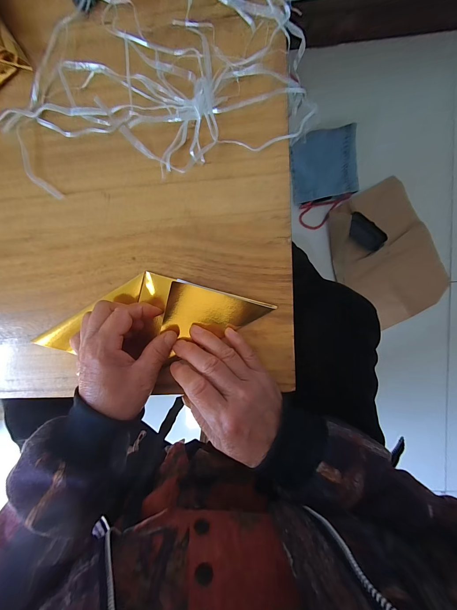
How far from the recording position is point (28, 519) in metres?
0.195

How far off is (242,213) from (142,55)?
165mm

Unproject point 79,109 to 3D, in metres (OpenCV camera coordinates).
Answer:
(-0.145, -0.190, 0.257)

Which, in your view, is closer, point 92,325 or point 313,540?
point 313,540

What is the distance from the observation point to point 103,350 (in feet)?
0.735

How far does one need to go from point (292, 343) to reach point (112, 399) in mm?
174

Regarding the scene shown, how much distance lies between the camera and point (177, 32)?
0.799 feet

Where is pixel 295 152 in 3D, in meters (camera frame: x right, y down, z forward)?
(0.165, -0.377, 0.652)

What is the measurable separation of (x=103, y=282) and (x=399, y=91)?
82.3cm

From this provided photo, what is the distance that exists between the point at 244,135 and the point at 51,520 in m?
0.360

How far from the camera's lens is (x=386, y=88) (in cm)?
65.3

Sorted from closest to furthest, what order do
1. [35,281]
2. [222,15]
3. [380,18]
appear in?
1. [222,15]
2. [35,281]
3. [380,18]

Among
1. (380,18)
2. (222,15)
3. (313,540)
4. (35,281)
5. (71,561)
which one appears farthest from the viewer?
(380,18)

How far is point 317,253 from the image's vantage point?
0.697m

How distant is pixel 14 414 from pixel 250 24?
626mm

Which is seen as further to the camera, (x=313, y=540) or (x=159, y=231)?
(x=159, y=231)

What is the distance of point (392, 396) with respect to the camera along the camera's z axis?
889mm

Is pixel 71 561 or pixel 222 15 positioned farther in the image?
pixel 222 15

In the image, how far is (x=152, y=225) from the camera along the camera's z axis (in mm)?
268

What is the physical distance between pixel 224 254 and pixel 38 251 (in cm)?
20.0

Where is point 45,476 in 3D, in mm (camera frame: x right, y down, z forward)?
(-140, 131, 202)

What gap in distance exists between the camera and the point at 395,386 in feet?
2.876

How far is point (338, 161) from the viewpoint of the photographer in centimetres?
62.8
